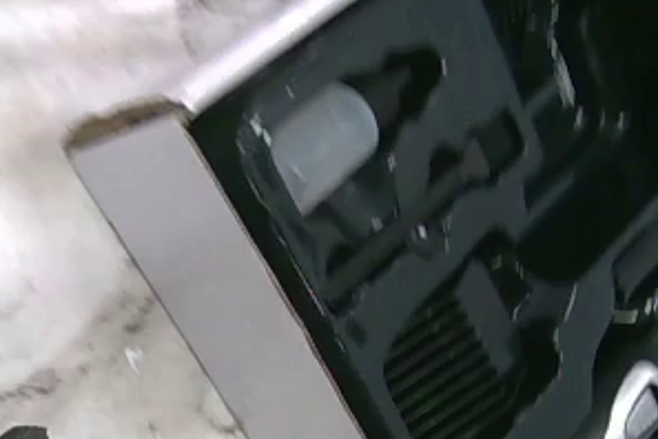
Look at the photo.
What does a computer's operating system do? It manages the computer's hardware and lets other programs run on it.
Let me know the depth of the thing located at (441, 378). Reply in plain English. 0.235 meters or so.
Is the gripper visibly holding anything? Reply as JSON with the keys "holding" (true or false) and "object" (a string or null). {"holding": false, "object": null}
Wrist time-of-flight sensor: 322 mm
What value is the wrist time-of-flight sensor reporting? 322 mm
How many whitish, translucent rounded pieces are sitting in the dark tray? There is one.
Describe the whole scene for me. An open box with pale sides lies at an angle on a white surface with grey marbling. Inside is a dark moulded tray with shaped recesses, a whitish rounded piece and a ribbed dark area. A shiny silver and dark object is partly visible at the lower right.
